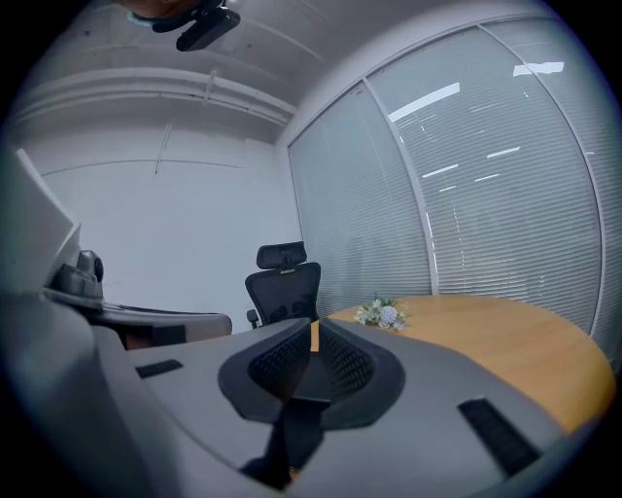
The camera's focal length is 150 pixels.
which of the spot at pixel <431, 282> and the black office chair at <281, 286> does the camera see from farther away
The black office chair at <281, 286>
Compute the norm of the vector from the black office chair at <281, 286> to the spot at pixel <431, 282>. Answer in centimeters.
85.2 centimeters
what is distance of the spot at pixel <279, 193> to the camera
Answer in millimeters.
1576 millimeters
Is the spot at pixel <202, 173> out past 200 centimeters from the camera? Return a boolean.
False
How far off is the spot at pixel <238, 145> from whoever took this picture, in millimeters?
1336 millimeters
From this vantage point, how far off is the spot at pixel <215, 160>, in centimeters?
115.2 centimeters
